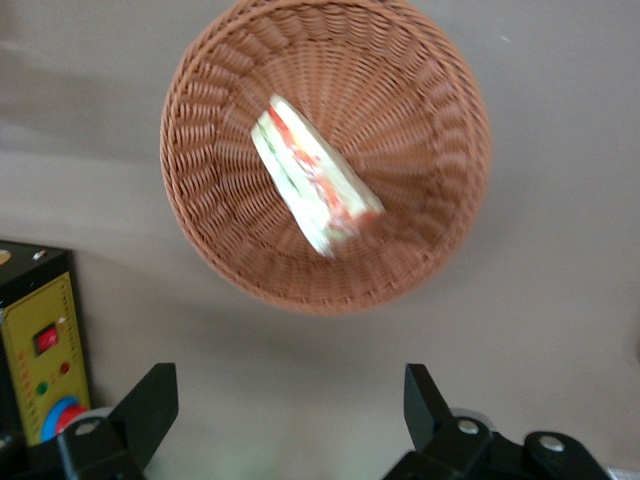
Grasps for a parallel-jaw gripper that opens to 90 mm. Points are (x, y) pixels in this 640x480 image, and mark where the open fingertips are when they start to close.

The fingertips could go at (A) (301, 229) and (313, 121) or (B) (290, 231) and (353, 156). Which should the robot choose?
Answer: B

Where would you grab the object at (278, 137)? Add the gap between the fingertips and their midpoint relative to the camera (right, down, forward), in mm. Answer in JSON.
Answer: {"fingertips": [[274, 216], [343, 135]], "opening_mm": 88, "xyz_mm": [-12, -54, 314]}

